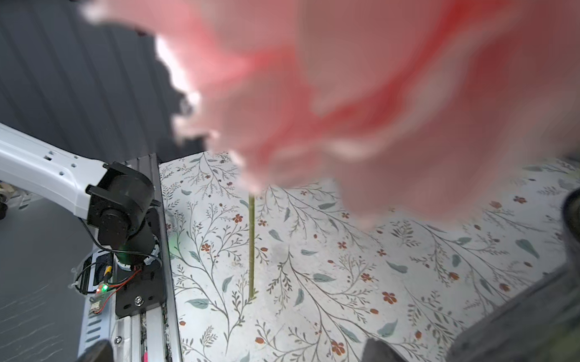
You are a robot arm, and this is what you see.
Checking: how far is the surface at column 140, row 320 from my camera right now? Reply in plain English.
The camera sees the surface at column 140, row 320 at a depth of 35.2 cm.

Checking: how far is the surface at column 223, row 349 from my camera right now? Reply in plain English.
The camera sees the surface at column 223, row 349 at a depth of 32.8 cm.

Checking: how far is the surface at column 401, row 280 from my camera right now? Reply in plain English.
The camera sees the surface at column 401, row 280 at a depth of 40.6 cm.

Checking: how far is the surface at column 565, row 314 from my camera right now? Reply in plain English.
The camera sees the surface at column 565, row 314 at a depth of 20.5 cm.

